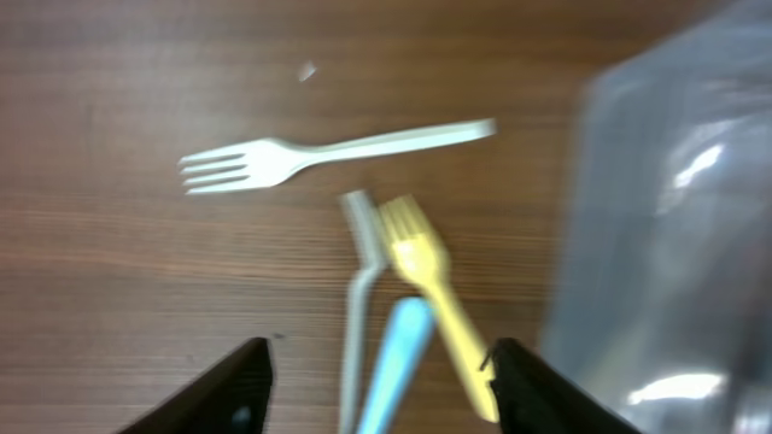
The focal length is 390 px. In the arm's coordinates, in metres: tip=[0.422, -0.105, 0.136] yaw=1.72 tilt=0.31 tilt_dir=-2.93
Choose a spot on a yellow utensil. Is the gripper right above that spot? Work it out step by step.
Yellow utensil: pixel (411, 240)
Going straight down, the gripper lands at: (390, 239)
Gap right in the picture ≈ 0.013 m
Gap up in the picture ≈ -0.001 m
Picture right, in the arm's axes = (cos(yaw), sin(yaw)) = (cos(1.72), sin(1.72)) = (-0.149, 0.989)
Picture up, in the arm's axes = (-sin(yaw), cos(yaw)) = (-0.989, -0.149)
Move = gap right * picture right + gap up * picture up = 0.013 * (-0.149, 0.989) + (-0.001) * (-0.989, -0.149) = (-0.001, 0.013) m
New position = tip + move = (0.422, -0.105) + (-0.001, 0.013) = (0.421, -0.092) m
Distance to move = sqrt((-0.001)^2 + 0.013^2) = 0.013 m
Lined up (within 0.02 m)? 0.013 < 0.02, so yes
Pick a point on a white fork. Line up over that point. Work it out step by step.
White fork: pixel (256, 164)
Going straight down, the gripper lands at: (390, 239)
Gap right in the picture ≈ -0.079 m
Gap up in the picture ≈ 0.043 m
Picture right, in the arm's axes = (cos(yaw), sin(yaw)) = (cos(1.72), sin(1.72)) = (-0.149, 0.989)
Picture up, in the arm's axes = (-sin(yaw), cos(yaw)) = (-0.989, -0.149)
Move = gap right * picture right + gap up * picture up = -0.079 * (-0.149, 0.989) + 0.043 * (-0.989, -0.149) = (-0.031, -0.085) m
New position = tip + move = (0.422, -0.105) + (-0.031, -0.085) = (0.391, -0.190) m
Distance to move = sqrt((-0.031)^2 + (-0.085)^2) = 0.090 m
Lined up before moving (within 0.02 m)? 0.090 >= 0.02, so no
